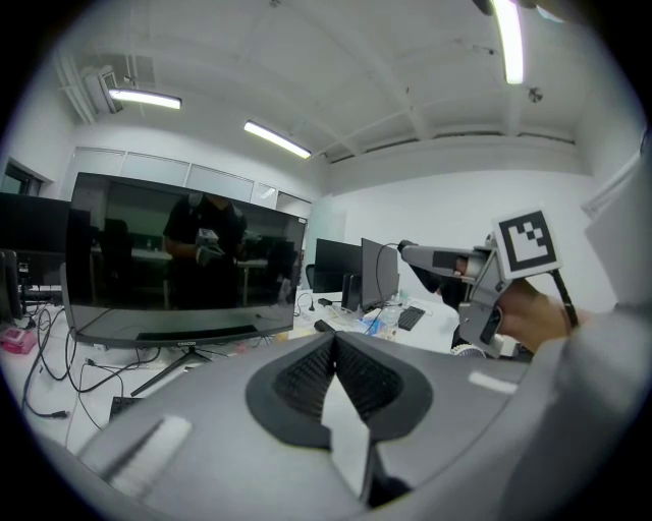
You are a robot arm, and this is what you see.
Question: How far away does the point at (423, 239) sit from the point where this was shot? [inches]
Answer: 80.2

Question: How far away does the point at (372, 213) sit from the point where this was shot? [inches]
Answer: 106.4

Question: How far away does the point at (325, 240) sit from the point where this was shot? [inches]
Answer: 40.4

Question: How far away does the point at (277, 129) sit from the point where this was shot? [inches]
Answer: 97.0

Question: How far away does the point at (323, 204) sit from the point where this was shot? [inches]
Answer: 124.9

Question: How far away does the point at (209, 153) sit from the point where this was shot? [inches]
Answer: 74.5

